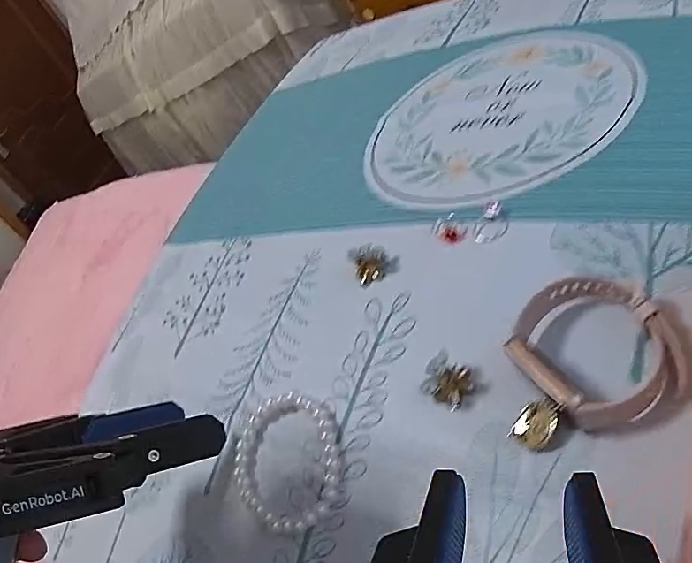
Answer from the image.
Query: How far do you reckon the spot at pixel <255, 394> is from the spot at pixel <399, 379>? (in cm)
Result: 9.9
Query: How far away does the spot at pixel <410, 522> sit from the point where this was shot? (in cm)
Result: 20.5
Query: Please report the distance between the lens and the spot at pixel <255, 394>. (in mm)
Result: 311
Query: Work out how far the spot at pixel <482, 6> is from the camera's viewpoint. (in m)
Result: 0.502
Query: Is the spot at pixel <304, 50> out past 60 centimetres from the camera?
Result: yes
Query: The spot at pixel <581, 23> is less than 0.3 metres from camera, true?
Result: no
